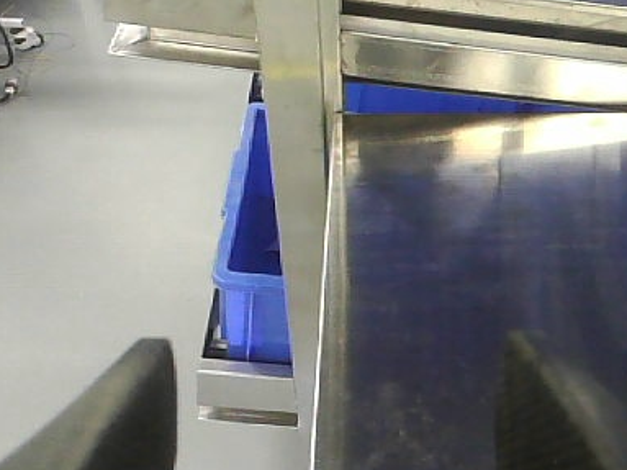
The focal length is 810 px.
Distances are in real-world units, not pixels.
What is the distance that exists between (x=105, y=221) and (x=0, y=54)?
77.3 centimetres

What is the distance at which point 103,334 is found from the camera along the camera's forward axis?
1.519m

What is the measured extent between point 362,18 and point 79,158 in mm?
1409

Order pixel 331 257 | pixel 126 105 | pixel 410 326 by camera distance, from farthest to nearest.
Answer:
pixel 126 105, pixel 331 257, pixel 410 326

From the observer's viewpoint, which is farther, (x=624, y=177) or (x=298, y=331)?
(x=298, y=331)

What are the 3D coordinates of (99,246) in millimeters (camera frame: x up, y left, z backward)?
(-23, 441, -1691)

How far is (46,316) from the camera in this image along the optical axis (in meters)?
1.563

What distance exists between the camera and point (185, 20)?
0.660 meters

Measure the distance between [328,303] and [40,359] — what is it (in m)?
1.113

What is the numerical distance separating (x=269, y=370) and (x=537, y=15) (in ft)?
1.829

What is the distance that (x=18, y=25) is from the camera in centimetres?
220.3

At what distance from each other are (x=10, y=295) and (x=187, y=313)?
1.174ft

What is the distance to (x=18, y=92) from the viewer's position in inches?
83.60

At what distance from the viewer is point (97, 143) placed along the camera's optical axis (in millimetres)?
1950

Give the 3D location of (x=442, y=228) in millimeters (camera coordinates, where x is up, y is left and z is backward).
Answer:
(4, -90, -561)

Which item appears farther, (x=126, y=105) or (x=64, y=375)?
(x=126, y=105)

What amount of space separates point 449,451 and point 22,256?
1.420m

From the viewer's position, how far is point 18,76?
215.6cm

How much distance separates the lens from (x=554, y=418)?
9.8 centimetres

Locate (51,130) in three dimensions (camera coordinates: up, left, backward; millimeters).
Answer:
(257, 639, -1995)

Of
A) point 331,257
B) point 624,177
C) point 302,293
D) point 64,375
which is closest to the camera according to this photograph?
point 331,257

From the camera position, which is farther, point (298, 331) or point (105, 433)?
point (298, 331)

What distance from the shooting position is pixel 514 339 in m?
0.487
